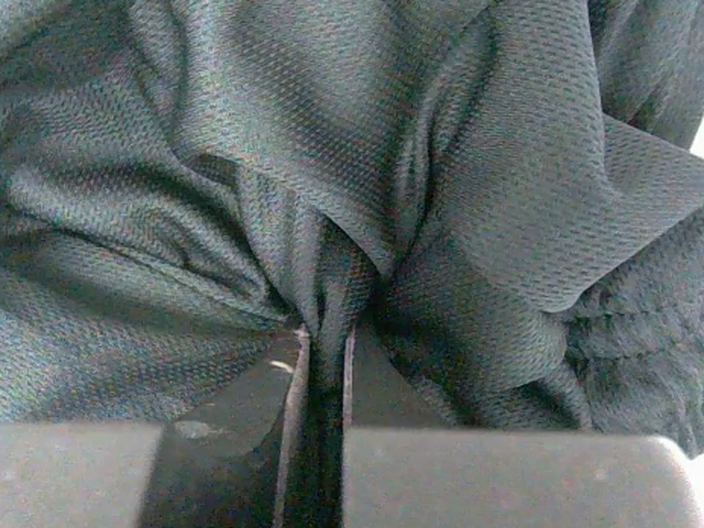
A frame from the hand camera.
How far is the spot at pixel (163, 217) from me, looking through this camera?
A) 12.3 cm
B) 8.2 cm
A

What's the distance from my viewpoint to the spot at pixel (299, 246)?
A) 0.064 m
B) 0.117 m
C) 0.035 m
B

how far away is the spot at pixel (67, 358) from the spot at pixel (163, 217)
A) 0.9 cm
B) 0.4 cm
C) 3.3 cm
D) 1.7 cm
C

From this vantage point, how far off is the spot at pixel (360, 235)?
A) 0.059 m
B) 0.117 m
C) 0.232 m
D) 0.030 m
B

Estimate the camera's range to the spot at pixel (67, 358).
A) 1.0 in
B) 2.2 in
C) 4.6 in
C

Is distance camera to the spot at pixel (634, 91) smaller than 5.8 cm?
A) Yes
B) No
B

